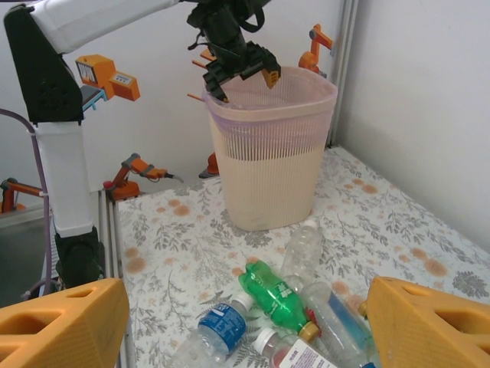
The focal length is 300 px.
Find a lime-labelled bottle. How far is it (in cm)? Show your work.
Position in the image: (274, 297)
Edges: (246, 265), (313, 338)
Span in pixels = sqrt((313 - 246)^2 + (338 - 265)^2) = 99 px
Physical span: about 16.1 cm
Distance from the camera = focal length * physical span / span in pixels = 300 * 16.1 / 99 = 48.8 cm
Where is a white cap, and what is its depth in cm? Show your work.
Position in the image: (266, 333)
Edges: (256, 350), (270, 328)
Span in pixels = sqrt((270 - 256)^2 + (350 - 328)^2) = 26 px
Physical span: about 3.8 cm
Distance from the camera = focal length * physical span / span in pixels = 300 * 3.8 / 26 = 43.8 cm
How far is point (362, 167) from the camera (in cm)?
89.1
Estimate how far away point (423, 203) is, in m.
0.802
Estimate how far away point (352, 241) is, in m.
0.660
